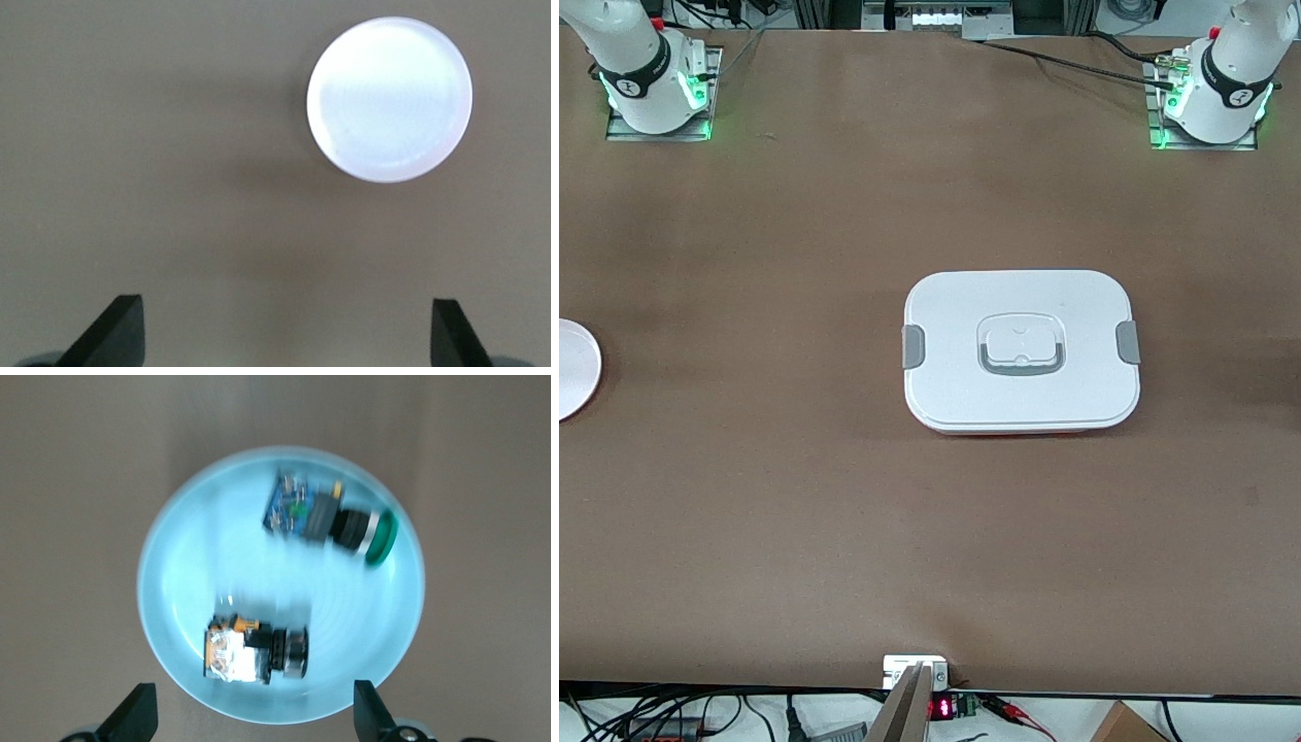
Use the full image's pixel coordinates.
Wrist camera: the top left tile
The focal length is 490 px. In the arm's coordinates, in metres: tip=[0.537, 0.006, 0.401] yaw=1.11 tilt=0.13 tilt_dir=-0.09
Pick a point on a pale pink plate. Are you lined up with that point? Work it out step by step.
Pale pink plate: pixel (389, 99)
Spot straight below the gripper: (293, 100)
Gap right in the picture ≈ 0.109 m
Gap up in the picture ≈ -0.001 m
Picture right, in the arm's axes = (cos(yaw), sin(yaw)) = (cos(1.11), sin(1.11)) = (0.445, 0.896)
Picture up, in the arm's axes = (-sin(yaw), cos(yaw)) = (-0.896, 0.445)
Move = gap right × picture right + gap up × picture up = 0.109 × (0.445, 0.896) + (-0.001) × (-0.896, 0.445) = (0.049, 0.097) m
Goal = tip + move = (0.537, 0.006) + (0.049, 0.097) = (0.586, 0.103) m
Distance to move = √(0.049² + 0.097²) = 0.109 m
Lined up (within 0.02 m)? 0.109 ≥ 0.02, so no
